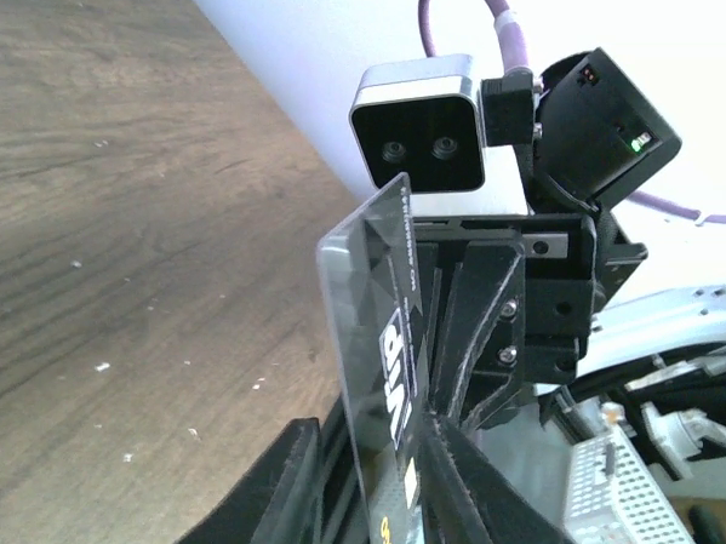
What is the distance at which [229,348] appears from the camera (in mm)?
394

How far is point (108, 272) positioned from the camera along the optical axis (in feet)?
1.142

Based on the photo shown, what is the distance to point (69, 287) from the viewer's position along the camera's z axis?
1.051 feet

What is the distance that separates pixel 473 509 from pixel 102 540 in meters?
0.279

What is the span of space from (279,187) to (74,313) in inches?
12.29

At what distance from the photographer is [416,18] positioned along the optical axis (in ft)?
2.155

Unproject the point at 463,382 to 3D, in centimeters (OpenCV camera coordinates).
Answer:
(3.1, 3.4, 14.4)

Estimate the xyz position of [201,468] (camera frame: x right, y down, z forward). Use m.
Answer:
(-0.109, 0.133, 0.321)

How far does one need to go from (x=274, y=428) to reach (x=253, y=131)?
384 millimetres

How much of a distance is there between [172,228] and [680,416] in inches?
50.60

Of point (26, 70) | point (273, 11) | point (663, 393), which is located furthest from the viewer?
point (663, 393)

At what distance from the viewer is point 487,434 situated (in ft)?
2.035

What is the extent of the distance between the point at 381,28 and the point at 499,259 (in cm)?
61.4

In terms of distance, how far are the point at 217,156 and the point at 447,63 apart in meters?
0.418

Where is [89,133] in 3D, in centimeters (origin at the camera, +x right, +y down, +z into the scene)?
(-23.3, -11.8, 40.4)

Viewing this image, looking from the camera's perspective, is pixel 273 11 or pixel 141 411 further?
pixel 273 11

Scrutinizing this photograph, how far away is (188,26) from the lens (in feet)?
2.058

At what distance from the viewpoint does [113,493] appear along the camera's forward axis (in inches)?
10.77

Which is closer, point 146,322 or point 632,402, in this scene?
point 146,322

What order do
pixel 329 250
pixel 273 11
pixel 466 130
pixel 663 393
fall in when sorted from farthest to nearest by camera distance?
pixel 663 393 > pixel 273 11 > pixel 466 130 > pixel 329 250

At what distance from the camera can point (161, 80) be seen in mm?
520

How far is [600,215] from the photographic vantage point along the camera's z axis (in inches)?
9.54

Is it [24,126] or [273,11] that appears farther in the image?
[273,11]
